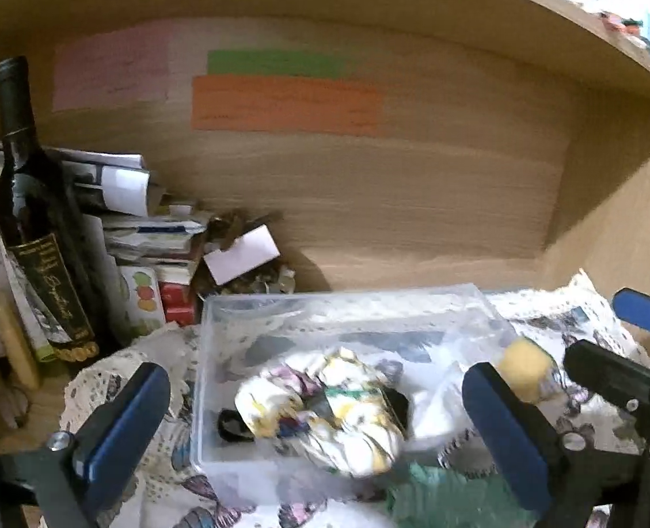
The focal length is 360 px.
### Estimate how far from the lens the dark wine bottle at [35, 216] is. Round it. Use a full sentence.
From where the picture was taken, the dark wine bottle at [35, 216] is about 18 cm away.

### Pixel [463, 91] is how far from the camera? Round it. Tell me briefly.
The photo places pixel [463, 91] at a depth of 38 cm.

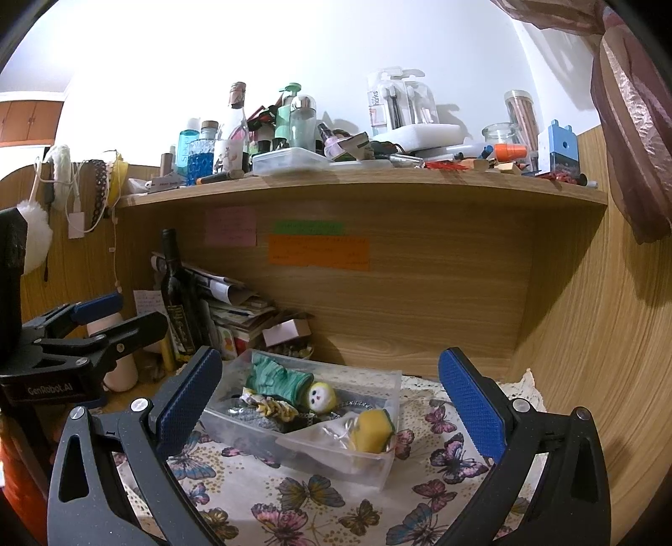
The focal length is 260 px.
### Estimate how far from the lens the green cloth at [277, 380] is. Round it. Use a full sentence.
From where the picture was taken, the green cloth at [277, 380] is about 37 cm away.

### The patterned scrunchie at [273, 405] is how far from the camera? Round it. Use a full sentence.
The photo places the patterned scrunchie at [273, 405] at a depth of 28 cm.

